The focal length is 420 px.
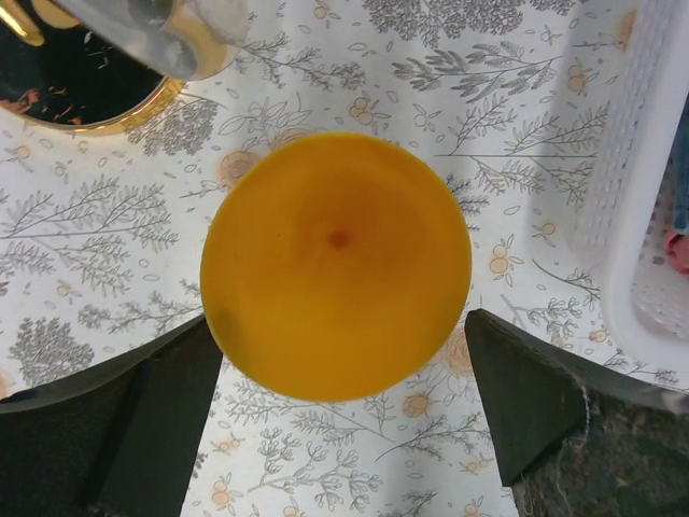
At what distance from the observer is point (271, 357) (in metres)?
0.121

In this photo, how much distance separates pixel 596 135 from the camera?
0.284 m

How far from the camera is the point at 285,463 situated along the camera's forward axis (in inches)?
12.49

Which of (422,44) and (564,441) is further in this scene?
(422,44)

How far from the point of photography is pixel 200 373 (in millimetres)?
124

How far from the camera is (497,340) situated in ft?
0.385

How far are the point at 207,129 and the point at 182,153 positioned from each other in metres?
0.023

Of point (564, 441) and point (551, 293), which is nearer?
point (564, 441)

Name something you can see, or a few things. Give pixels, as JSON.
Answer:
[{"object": "wine glass", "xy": [336, 237]}]

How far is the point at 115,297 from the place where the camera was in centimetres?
29.6

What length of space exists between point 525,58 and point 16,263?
0.375 metres

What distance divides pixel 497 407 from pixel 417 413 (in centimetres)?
20.6

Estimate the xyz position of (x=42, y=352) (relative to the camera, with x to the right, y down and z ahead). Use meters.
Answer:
(-0.221, 0.065, 0.301)

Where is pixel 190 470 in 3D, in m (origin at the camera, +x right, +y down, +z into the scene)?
(-0.044, 0.057, 0.116)

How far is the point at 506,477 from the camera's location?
0.114 metres

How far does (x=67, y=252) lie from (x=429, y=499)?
322mm

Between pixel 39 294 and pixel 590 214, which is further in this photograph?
pixel 39 294

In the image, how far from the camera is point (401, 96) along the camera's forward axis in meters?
0.278
